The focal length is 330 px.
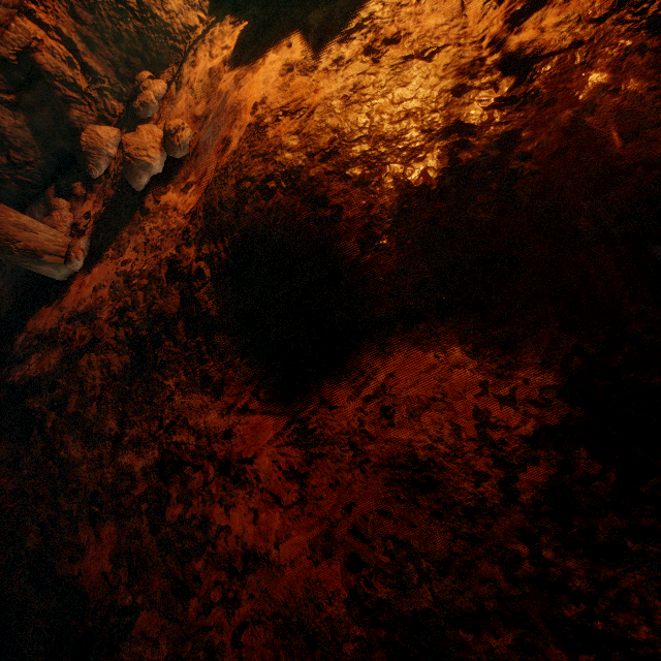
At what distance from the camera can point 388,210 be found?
1247 millimetres

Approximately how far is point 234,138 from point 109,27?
5.60ft

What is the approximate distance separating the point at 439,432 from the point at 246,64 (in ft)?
7.50

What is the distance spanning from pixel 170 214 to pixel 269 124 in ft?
3.24

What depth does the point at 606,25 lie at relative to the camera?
3.49 feet

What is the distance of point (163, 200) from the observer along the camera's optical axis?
7.43ft

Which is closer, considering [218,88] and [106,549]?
[106,549]

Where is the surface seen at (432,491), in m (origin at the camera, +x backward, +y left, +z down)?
(-1.03, -0.32, 0.50)

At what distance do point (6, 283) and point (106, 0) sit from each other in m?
2.40

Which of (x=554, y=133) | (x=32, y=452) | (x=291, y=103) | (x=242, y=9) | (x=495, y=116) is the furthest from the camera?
(x=242, y=9)

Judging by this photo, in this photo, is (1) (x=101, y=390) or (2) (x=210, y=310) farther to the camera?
(1) (x=101, y=390)

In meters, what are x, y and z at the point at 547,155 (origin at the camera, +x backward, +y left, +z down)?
(-1.06, -0.70, -0.56)

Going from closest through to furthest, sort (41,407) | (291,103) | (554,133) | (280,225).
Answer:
(554,133), (280,225), (291,103), (41,407)

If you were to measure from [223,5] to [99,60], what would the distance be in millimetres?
1050

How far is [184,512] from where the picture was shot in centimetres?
146

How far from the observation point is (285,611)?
117 centimetres

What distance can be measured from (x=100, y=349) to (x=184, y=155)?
1.42 meters

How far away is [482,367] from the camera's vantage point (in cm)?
104

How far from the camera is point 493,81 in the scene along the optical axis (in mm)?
1263

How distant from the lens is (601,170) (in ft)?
3.26

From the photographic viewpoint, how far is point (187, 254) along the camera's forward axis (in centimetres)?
198

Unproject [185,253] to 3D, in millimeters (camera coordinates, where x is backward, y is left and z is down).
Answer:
(-1996, 876, -465)

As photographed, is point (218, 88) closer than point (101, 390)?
No
